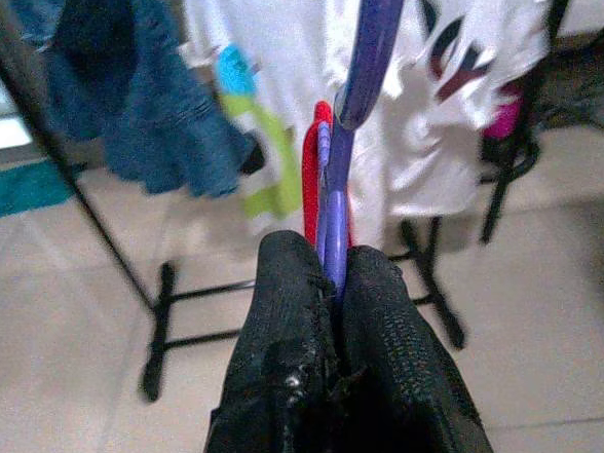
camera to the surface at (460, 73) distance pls It's about 52.2 cm away.
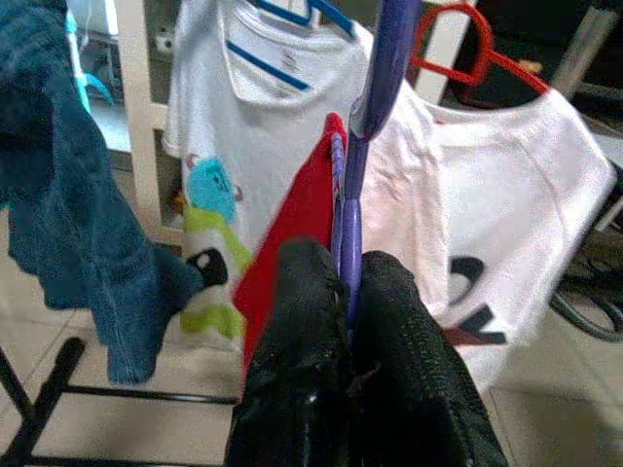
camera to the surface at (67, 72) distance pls It's about 27.4 cm away.
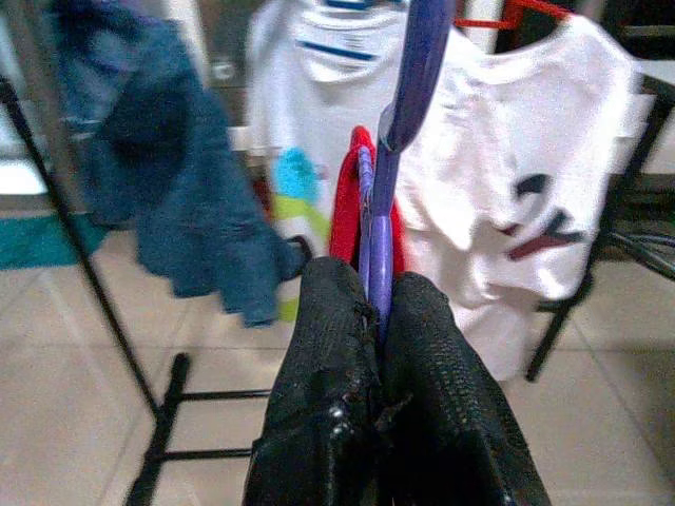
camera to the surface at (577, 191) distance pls It's about 46.0 cm away.
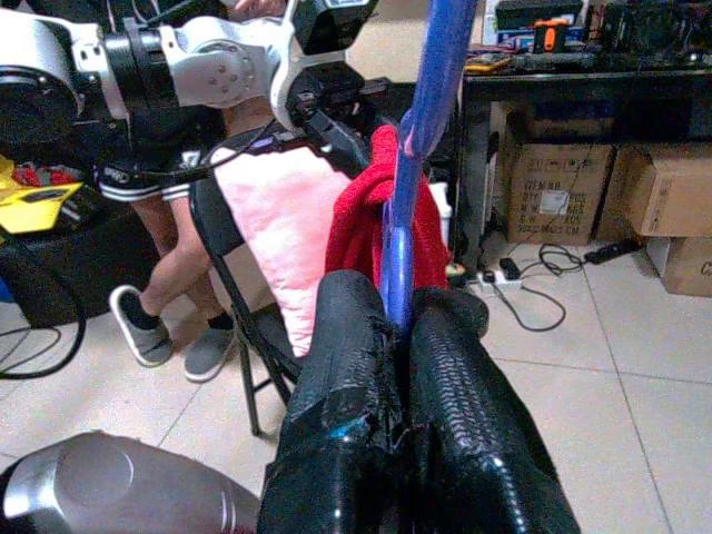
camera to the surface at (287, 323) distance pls It's about 80.3 cm away.
